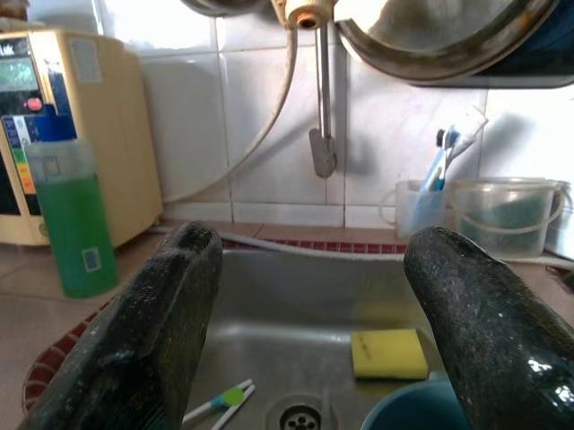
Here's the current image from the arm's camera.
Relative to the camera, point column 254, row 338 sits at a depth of 0.557m.
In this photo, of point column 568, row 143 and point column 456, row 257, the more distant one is point column 568, row 143.
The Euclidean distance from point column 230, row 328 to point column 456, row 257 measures 0.521m.
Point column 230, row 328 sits 0.558m from the camera.
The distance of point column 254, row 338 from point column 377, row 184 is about 0.307m.
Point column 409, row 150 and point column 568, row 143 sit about 0.190m from each other.
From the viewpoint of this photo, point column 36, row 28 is 0.515m away.
